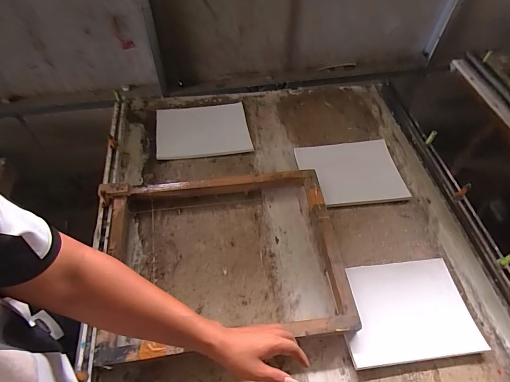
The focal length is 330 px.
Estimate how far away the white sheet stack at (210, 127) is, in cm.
98.9
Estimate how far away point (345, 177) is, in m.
0.901
